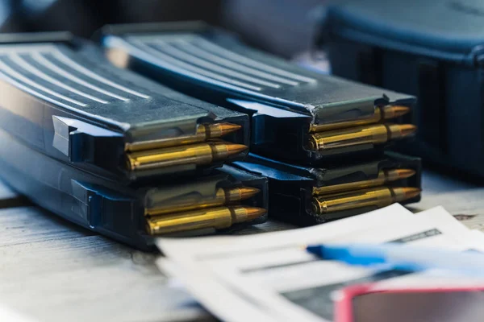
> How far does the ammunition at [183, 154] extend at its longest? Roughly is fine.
Approximately 5 cm.
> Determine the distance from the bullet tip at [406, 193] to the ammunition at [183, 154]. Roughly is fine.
Approximately 13 cm.
